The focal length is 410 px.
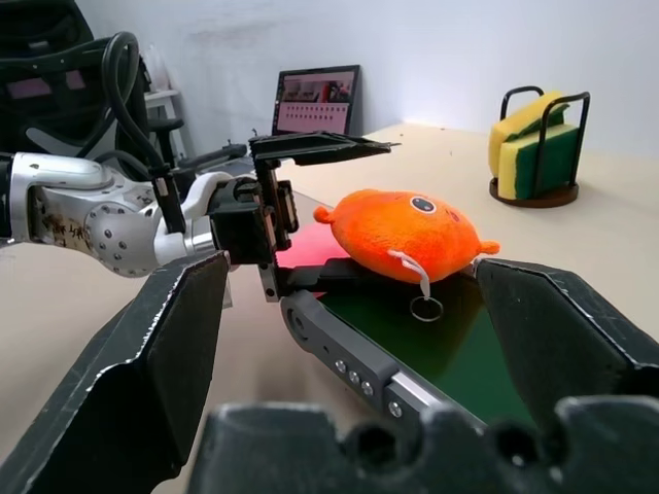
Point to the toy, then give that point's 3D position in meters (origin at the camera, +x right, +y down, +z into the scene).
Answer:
(408, 234), at (0.049, -0.007, 0.238)

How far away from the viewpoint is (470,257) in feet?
0.82

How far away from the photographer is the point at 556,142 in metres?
0.46

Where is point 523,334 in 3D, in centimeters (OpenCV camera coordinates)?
(4.0, 1.8, 8.1)

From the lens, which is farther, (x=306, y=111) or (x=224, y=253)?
(x=306, y=111)

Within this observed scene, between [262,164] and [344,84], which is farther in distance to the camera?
[344,84]

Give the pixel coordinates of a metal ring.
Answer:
[424,306]

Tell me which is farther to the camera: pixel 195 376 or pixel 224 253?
pixel 224 253

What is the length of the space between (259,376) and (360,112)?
0.75 metres

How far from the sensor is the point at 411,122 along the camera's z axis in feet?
2.76

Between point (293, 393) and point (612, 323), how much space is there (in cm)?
24.8

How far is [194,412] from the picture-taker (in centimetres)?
7.2

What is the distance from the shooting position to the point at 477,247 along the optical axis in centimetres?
25.5

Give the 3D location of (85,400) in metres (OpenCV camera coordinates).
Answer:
(-0.032, 0.021, 0.055)

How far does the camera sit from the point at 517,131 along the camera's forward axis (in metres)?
0.46

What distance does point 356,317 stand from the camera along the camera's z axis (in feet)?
0.82

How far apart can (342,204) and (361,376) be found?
115mm

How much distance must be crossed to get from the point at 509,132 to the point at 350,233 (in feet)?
1.03

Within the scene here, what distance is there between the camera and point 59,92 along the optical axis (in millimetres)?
1002
